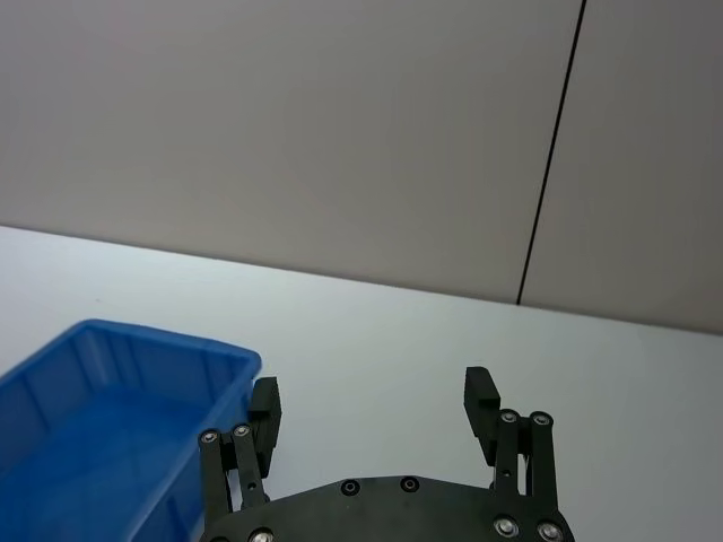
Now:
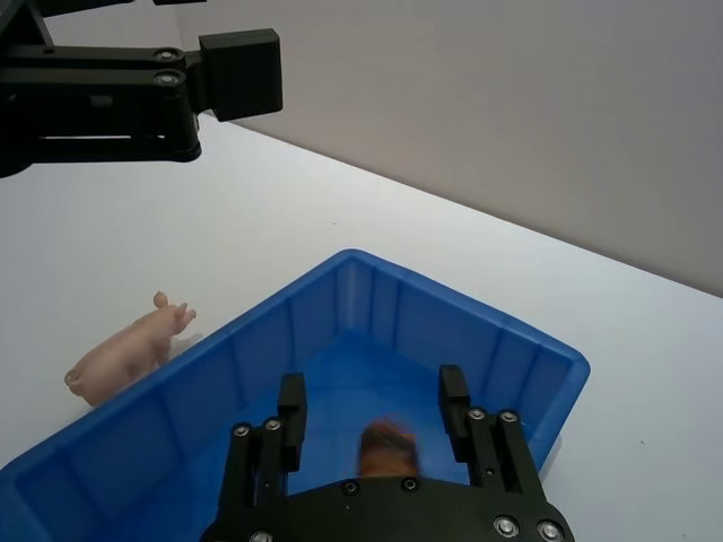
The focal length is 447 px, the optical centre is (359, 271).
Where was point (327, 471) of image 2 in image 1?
[81, 503]
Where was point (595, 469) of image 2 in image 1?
[301, 431]
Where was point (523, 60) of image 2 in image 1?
[223, 143]
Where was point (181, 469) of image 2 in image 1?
out of view
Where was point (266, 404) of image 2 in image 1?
[20, 470]
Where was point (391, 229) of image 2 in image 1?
[151, 294]
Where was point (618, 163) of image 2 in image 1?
[311, 207]
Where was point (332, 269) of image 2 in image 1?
[67, 340]
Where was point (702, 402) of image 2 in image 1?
[378, 363]
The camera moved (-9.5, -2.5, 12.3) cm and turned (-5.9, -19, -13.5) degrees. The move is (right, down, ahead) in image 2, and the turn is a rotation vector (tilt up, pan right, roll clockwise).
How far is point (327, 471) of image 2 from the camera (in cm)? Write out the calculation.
Match in image 1: (81, 503)
Lens distortion: small
With the camera's turn undone = (81, 503) rotated by (5.9, 19, 13.5) degrees = (230, 378)
Shift in x = 230 - 327 = -97 px
Pixels from centre = 230 - 359 = -129 px
Depth = (focal length * move right - pixels from centre * move ahead) / shift = (447 * (-9.5) - (-129) * 12.3) / (-97) = (-4246.5 - (-1586.7)) / (-97) = -2659.8 / (-97) = 27.4 cm
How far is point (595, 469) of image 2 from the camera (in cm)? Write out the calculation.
Match in image 1: (301, 431)
Lens distortion: small
With the camera's turn undone = (301, 431) rotated by (5.9, 19, 13.5) degrees = (419, 381)
Shift in x = 419 - 595 = -176 px
Pixels from centre = 419 - 359 = 60 px
Depth = (focal length * move right - pixels from centre * move ahead) / shift = (447 * (-9.5) - 60 * 12.3) / (-176) = (-4246.5 - 738) / (-176) = -4984.5 / (-176) = 28.3 cm
